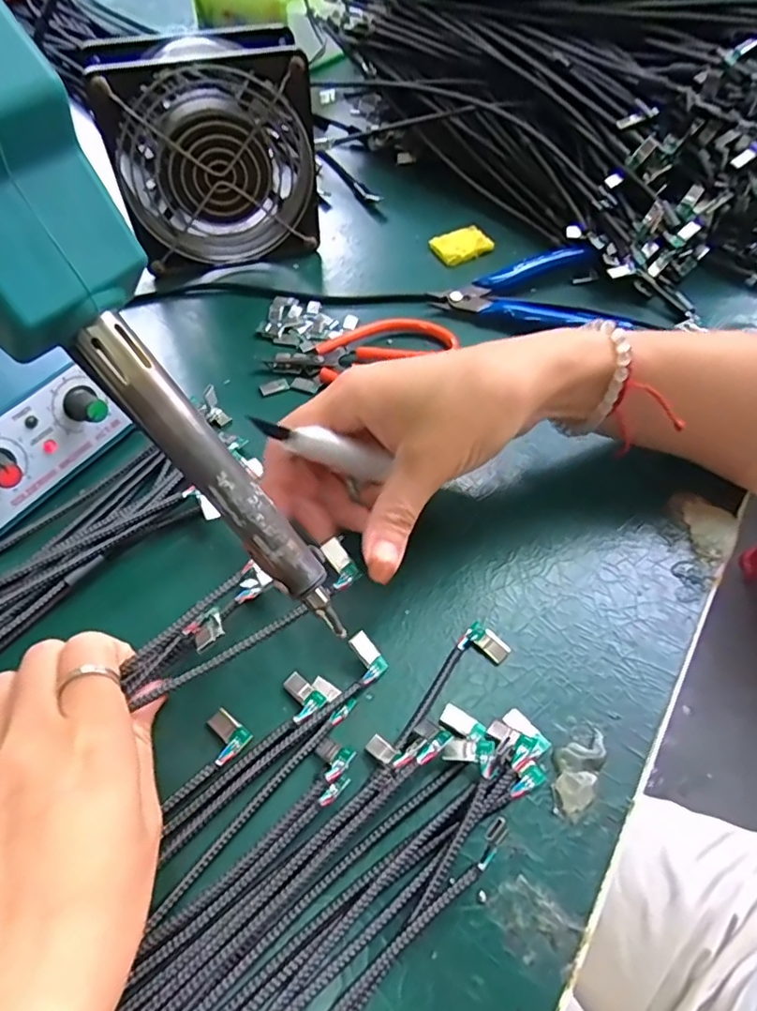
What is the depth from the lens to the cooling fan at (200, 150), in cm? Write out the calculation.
Edges: (200, 32), (200, 264)
Real size parallel to the image plane ≈ 14.4 cm
Size in the image = 264 - 32 = 232 px
Focal length ≈ 590 px
Distance from the camera = focal length * real size / size in the image = 590 * 14.4 / 232 = 36.6 cm
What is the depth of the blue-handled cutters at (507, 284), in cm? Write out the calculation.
Edges: (434, 302), (651, 326)
Real size parallel to the image plane ≈ 14.0 cm
Size in the image = sqrt((651 - 434)^2 + (326 - 302)^2) = 218 px
Distance from the camera = focal length * real size / size in the image = 590 * 14.0 / 218 = 37.9 cm
